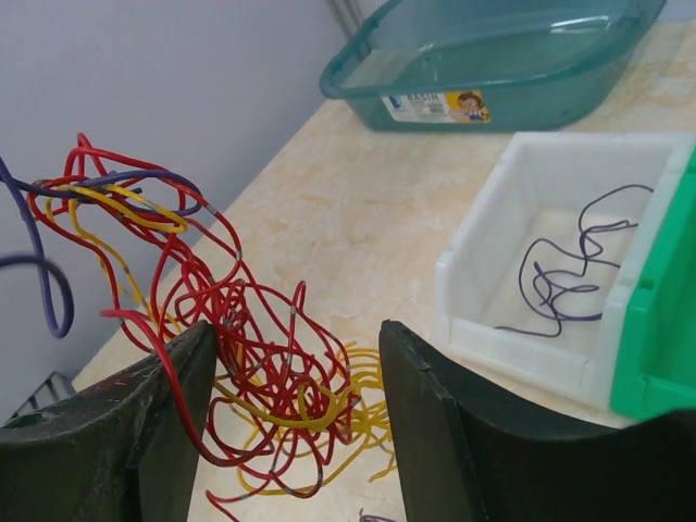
The white bin at (560, 169) is approximately 0.118 meters in width.
The span of the white bin at (560, 169) along its longest direction is 0.185 meters.
Relative to the camera, the white bin at (560, 169) sits at a depth of 0.369 meters.
